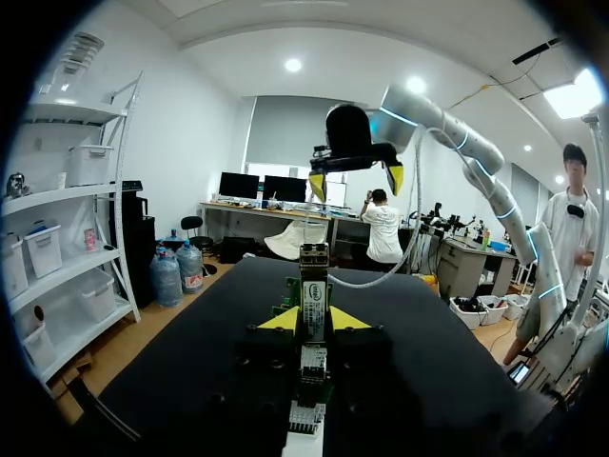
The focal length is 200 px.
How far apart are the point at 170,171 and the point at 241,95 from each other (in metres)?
1.943

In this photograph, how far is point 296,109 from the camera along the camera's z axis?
9.137 ft

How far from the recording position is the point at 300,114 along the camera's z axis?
9.177 feet

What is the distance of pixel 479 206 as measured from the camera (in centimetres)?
264.9

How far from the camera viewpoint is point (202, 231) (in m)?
2.554

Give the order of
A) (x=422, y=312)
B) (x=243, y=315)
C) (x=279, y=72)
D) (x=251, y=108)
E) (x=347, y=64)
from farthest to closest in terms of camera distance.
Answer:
(x=251, y=108) → (x=279, y=72) → (x=347, y=64) → (x=422, y=312) → (x=243, y=315)

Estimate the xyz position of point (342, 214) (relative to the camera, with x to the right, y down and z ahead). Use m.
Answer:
(0.375, -0.241, 2.633)

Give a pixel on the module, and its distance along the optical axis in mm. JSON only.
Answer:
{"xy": [311, 307], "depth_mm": 110}

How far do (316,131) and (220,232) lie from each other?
7.396ft

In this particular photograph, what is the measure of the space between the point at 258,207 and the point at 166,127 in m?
1.599

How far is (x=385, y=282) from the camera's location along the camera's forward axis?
0.645 m

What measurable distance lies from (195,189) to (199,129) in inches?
31.93

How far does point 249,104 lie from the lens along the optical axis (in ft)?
9.318

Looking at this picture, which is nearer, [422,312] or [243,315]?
[243,315]

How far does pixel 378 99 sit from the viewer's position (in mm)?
2375

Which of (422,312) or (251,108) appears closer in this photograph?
(422,312)

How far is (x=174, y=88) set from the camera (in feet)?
4.294

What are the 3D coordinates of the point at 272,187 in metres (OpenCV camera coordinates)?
(-0.573, -0.638, 2.703)
